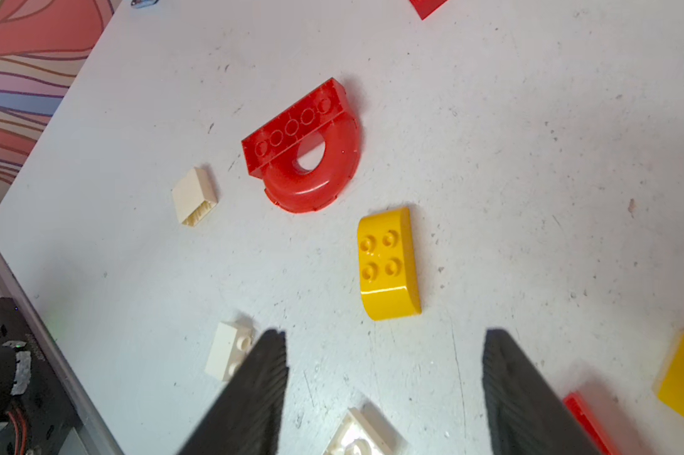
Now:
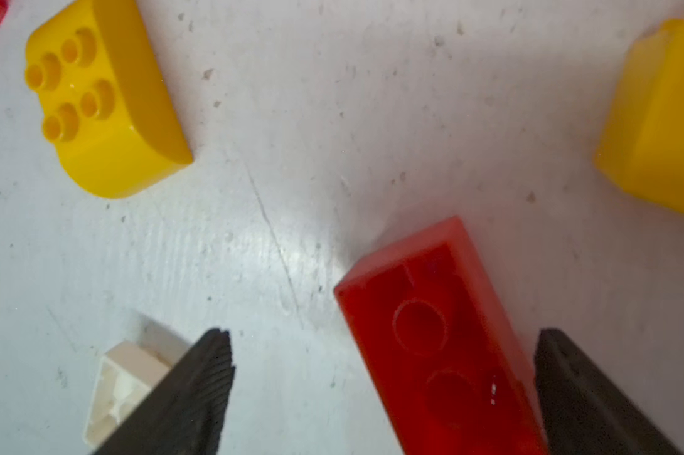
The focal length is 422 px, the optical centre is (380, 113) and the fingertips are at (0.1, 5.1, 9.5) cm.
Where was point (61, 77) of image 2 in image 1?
[374, 249]
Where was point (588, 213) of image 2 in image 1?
[647, 417]
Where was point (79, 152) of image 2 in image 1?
[375, 291]
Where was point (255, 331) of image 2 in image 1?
[434, 429]
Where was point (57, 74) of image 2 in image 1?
[373, 247]
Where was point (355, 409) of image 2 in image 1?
out of view
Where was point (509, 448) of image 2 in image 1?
out of view
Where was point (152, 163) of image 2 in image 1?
[406, 308]
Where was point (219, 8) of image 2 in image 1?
[455, 238]
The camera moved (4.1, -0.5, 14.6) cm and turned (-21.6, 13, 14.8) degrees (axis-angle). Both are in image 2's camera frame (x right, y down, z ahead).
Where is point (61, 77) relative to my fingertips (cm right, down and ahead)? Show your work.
Same point in image 1: (374, 249)
Lens distortion: small
Without the rotation = (374, 249) rotated by (21.6, -13, -14.8) degrees = (293, 97)
Parallax in x = 293 − 61 = 232 px
Pixels from centre = 293 − 380 = -87 px
Depth = (focal length × move right − pixels from centre × move ahead) ÷ parallax = (422 × 4.1 − (-87) × 14.6) ÷ 232 = (1730.2 − (-1270.2)) ÷ 232 = 3000.4 ÷ 232 = 12.9 cm
Right of the camera = (x − centre x) × depth ÷ focal length = (61 − 380) × 12.9 ÷ 422 = -9.8 cm
Down from the camera = (y − centre y) × depth ÷ focal length = (77 − 113) × 12.9 ÷ 422 = -1.1 cm
From the fingertips = (right, down, depth) − fingertips = (-9.8, -1.1, 12.9) − (0.1, 5.1, 9.5) = (-9.9, -6.2, 3.4) cm
Between the fingers? no
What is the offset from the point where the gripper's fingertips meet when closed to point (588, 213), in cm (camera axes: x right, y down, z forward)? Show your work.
Same point in image 1: (647, 417)
Lens distortion: small, but non-square pixels can throw off triangulation
Depth ≈ 10.8 cm
Right of the camera ≈ 5.3 cm
Down from the camera ≈ 2.4 cm
From the fingertips = (right, down, depth) − fingertips = (5.3, 2.4, 10.8) − (0.1, 5.1, 9.5) = (5.2, -2.7, 1.3) cm
Between the fingers? no
